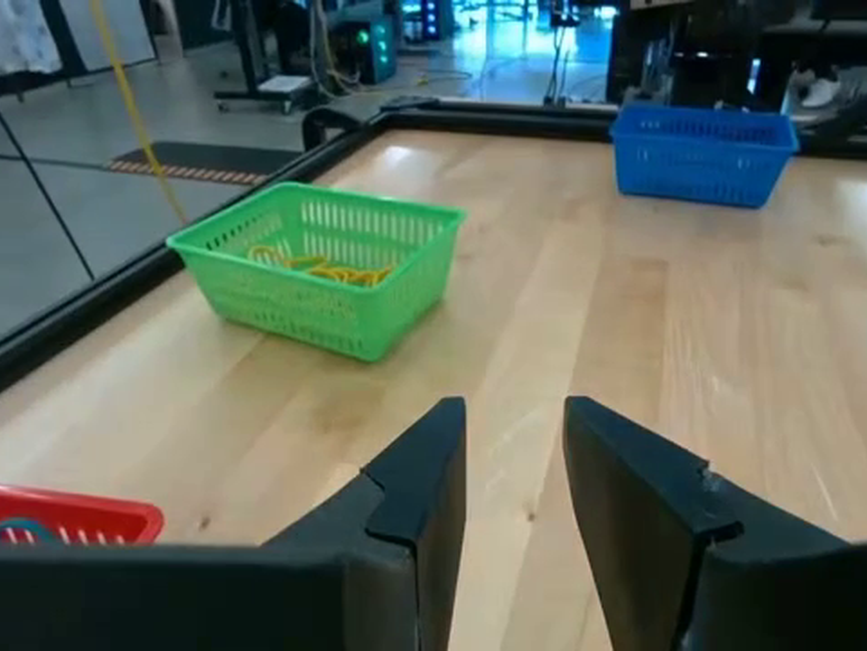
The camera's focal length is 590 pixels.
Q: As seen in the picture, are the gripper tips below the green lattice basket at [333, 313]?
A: Yes.
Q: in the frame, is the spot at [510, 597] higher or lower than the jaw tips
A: In the frame, the spot at [510, 597] appears lower than the jaw tips.
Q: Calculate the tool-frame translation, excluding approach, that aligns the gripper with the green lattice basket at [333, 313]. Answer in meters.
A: It's 0.080 meters left and 0.044 meters down in the gripper's frame.
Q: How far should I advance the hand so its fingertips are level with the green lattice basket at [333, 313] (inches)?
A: Roughly 8.0 inches.
